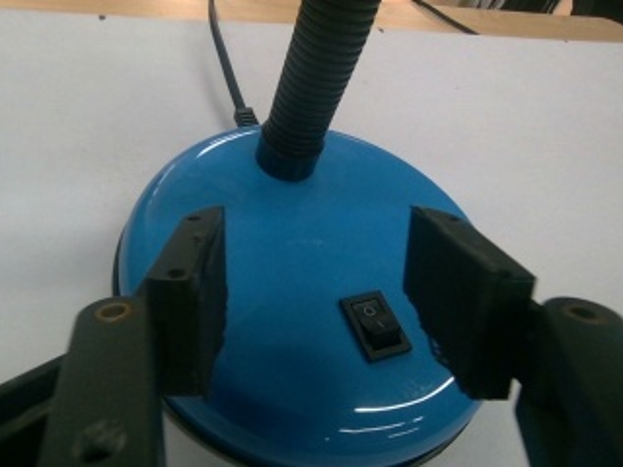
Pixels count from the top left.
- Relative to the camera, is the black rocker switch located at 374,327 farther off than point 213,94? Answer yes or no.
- No
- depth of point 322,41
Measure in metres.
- 0.126 metres
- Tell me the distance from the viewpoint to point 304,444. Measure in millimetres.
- 111 millimetres
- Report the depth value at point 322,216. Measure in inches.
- 6.1 inches
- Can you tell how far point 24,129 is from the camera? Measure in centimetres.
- 17.7 centimetres
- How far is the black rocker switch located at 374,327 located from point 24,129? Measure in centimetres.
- 17.2 centimetres
